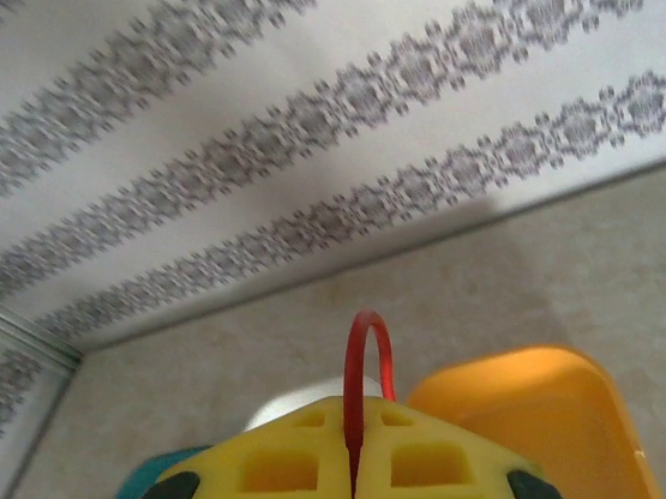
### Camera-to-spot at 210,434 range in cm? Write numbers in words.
Fifty-eight centimetres.

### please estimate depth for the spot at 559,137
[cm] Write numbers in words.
Forty-seven centimetres.

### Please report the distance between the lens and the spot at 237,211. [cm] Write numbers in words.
Sixty centimetres.

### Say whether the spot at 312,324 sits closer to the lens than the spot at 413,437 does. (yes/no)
No.

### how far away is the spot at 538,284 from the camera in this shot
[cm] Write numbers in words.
Forty-six centimetres.

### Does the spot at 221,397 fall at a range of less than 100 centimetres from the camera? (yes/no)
Yes.

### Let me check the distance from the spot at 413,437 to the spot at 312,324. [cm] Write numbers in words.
Fifty-four centimetres.

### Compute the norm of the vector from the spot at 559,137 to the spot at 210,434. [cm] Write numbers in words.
Fifty-two centimetres.

